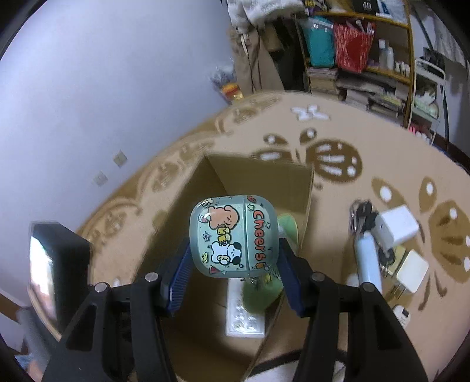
<question>I'm about to grab the green cartoon case seen at column 233, row 234. How wide is it? In mm, please.</question>
<answer>Approximately 53 millimeters.</answer>
<question>What distance is the green cartoon case seen at column 233, row 234 from the camera at? In mm, please.</question>
<answer>Approximately 99 millimeters.</answer>
